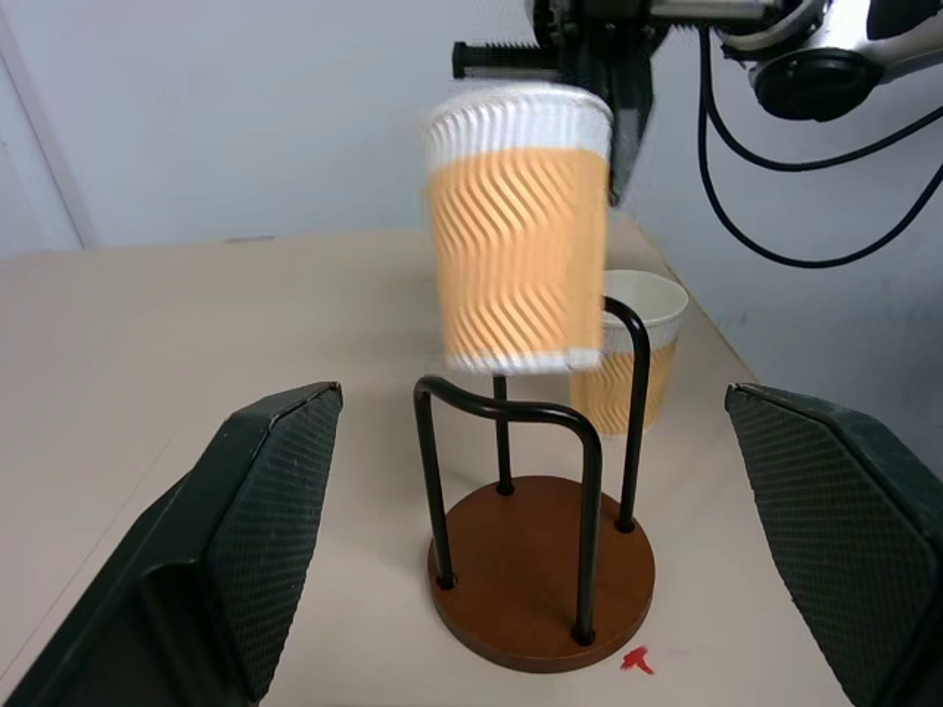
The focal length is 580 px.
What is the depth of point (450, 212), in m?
0.19
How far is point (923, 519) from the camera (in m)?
0.06
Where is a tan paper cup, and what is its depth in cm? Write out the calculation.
Pixel: (519, 150)
Opposite edges: (517, 84), (517, 373)
Apparent size = 373 - 84 = 289 px
Real size ≈ 8.9 cm
Depth = focal length × real size / apparent size = 580 × 8.9 / 289 = 17.9 cm
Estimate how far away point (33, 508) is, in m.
0.34
